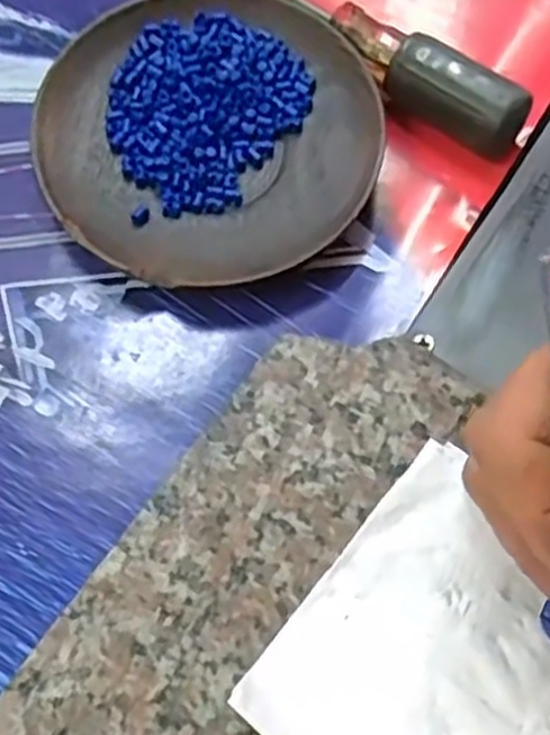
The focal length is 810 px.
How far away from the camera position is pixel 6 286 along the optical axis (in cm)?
27.2

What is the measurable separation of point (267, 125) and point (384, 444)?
0.126 m

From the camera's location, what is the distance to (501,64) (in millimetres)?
319

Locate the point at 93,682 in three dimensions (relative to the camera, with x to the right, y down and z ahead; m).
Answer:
(-0.047, 0.081, 0.203)

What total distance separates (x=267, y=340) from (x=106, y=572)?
92 mm

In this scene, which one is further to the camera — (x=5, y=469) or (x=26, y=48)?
(x=26, y=48)

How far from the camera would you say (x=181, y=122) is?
0.937 ft

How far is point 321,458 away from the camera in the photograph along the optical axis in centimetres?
22.7

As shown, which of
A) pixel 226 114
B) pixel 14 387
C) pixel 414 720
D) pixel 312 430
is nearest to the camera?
pixel 414 720

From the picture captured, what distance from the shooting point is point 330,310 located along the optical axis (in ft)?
0.886

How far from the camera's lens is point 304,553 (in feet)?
0.711

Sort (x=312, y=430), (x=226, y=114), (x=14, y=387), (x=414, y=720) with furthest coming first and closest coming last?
(x=226, y=114) → (x=14, y=387) → (x=312, y=430) → (x=414, y=720)

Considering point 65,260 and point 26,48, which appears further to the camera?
point 26,48

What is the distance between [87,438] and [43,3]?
0.175 m

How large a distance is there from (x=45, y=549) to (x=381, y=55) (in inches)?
7.93

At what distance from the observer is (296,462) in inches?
8.93

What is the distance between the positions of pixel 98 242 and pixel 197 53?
0.270ft

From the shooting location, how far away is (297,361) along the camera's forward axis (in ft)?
0.781

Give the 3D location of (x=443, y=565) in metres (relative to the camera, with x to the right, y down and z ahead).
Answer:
(0.045, 0.053, 0.212)

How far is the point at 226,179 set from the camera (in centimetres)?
28.3

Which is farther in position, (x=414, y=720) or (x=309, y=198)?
(x=309, y=198)

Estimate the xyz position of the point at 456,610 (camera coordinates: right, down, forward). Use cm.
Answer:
(4.8, 6.4, 20.9)

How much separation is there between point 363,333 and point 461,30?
0.134 meters
